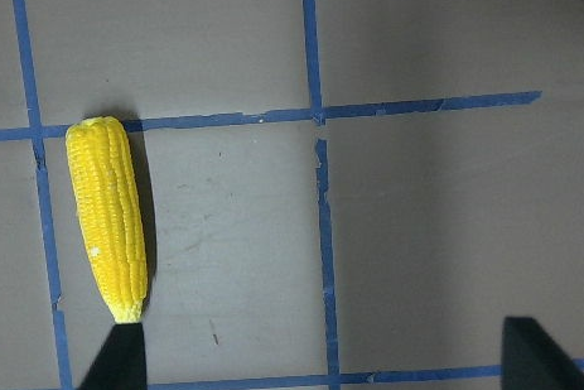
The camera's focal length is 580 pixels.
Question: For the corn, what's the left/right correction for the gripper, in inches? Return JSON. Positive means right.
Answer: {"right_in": -5.9}

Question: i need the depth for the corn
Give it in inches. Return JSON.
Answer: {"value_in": 18.3}

